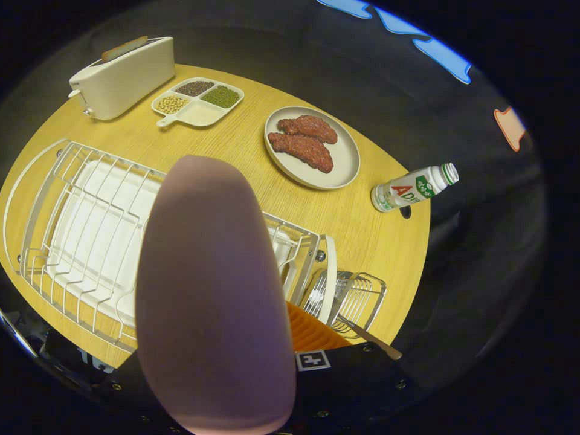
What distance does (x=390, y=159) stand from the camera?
0.45 metres

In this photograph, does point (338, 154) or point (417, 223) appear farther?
point (417, 223)

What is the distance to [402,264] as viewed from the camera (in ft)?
1.25

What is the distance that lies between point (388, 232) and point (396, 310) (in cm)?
20.1

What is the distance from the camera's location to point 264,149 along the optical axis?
31.7 centimetres

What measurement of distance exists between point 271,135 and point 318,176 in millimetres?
113

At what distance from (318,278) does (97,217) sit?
34.6 cm

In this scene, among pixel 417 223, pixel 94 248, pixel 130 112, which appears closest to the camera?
pixel 94 248

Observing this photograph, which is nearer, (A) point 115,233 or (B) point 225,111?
(A) point 115,233

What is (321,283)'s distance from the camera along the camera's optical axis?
0.27m

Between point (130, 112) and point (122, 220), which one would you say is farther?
point (130, 112)

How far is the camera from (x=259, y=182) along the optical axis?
298 mm

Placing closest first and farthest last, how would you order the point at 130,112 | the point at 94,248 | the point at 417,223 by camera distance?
the point at 94,248, the point at 130,112, the point at 417,223

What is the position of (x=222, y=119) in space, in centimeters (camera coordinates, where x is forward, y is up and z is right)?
(30.3, 20.6, -11.5)

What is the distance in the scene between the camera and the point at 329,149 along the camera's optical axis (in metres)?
0.37

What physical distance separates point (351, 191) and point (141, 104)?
471mm

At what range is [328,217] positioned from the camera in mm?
327

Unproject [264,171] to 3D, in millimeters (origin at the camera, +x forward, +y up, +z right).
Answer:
(305, 85, -39)

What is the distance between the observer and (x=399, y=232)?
1.294 ft

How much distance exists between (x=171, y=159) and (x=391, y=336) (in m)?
0.60

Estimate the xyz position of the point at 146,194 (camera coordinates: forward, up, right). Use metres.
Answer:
(0.225, 0.041, -0.200)

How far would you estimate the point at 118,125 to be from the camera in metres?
0.22

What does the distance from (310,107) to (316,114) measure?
0.194 feet
